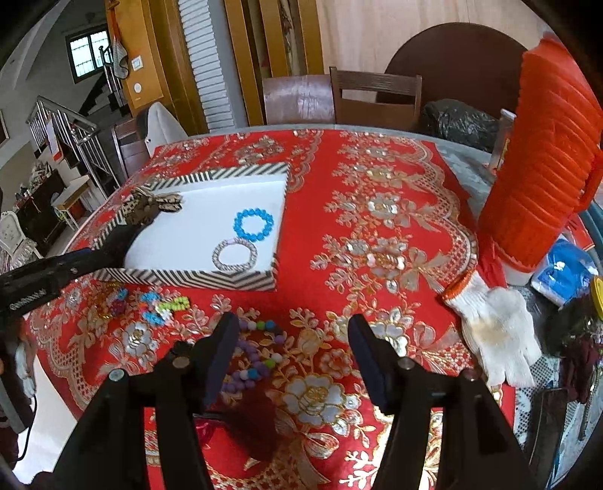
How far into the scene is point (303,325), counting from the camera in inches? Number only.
8.6
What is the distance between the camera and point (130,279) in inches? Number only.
10.4
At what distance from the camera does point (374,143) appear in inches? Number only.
18.8
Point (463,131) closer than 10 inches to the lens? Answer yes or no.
No.
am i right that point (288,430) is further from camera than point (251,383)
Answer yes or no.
No.
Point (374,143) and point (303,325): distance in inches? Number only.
18.3
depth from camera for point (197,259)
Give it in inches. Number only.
11.4
